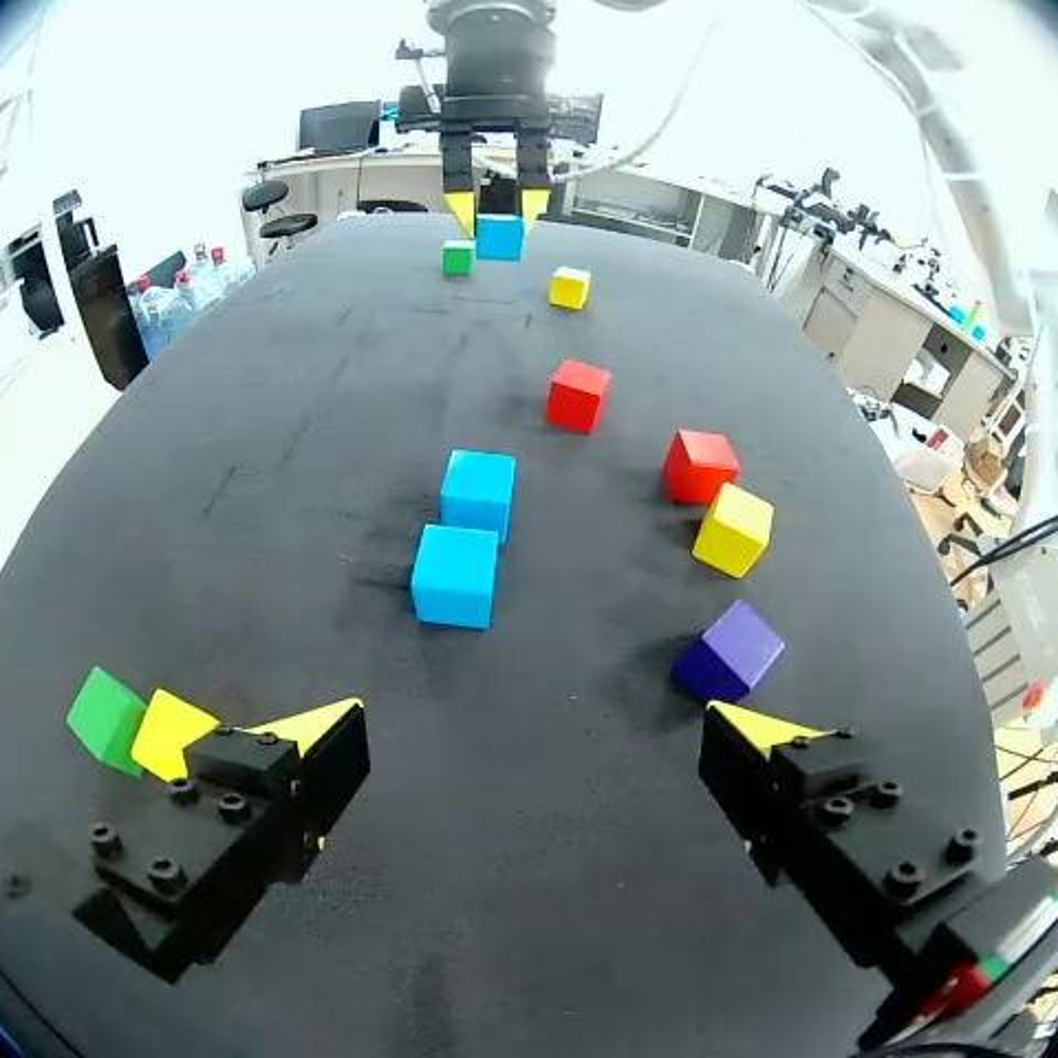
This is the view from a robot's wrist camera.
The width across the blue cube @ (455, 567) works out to 3 cm.
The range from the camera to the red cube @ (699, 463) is 23 cm.
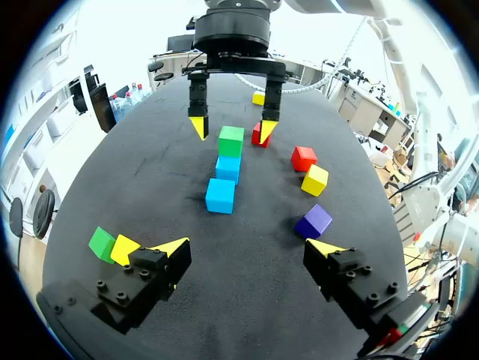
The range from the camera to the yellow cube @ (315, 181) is 21 cm.
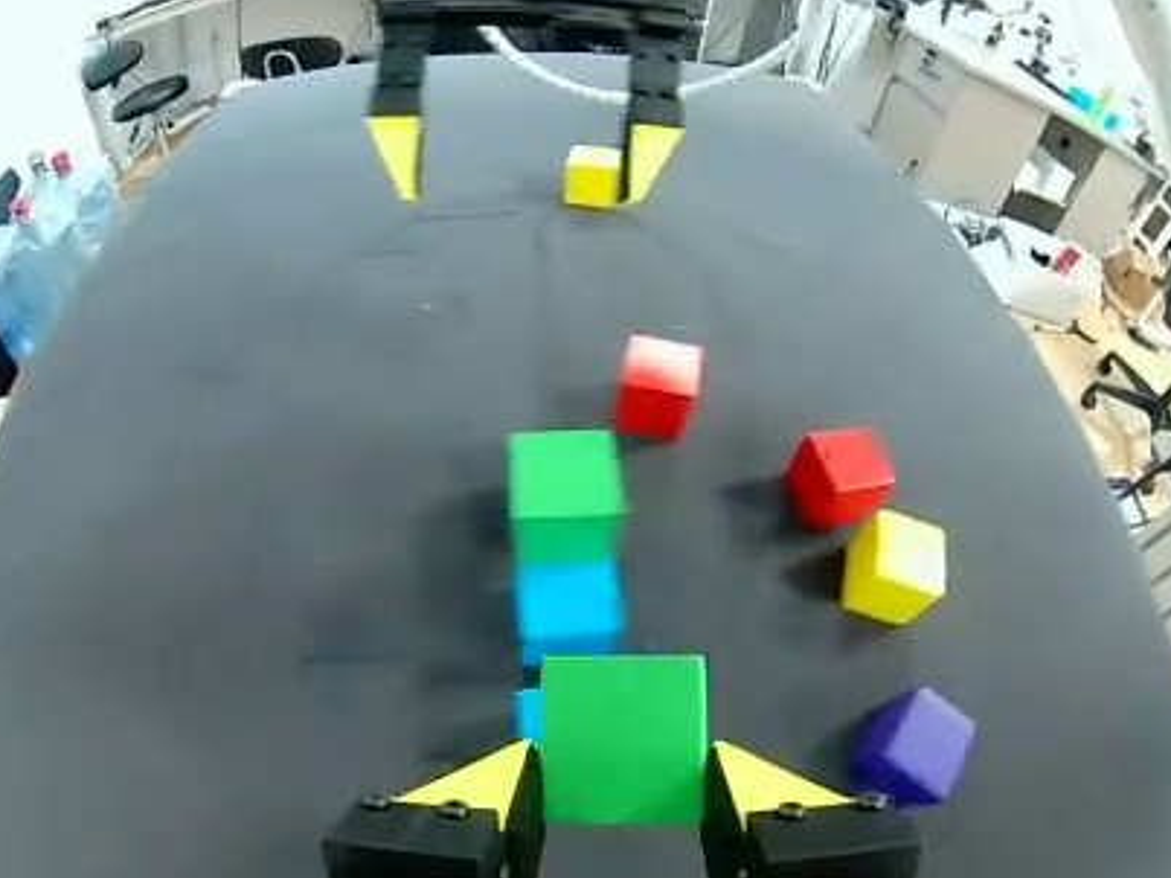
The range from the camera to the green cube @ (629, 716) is 10 cm.
